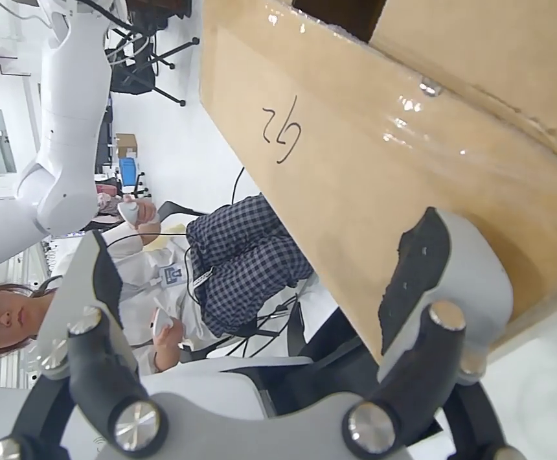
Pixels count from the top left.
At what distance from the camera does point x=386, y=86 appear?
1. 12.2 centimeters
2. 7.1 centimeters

1

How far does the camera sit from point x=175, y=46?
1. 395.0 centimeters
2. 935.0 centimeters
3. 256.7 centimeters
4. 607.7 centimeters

3

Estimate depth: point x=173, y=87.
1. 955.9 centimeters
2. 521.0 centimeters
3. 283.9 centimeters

3

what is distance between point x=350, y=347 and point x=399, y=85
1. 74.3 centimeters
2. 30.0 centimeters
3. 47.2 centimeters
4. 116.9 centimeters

1

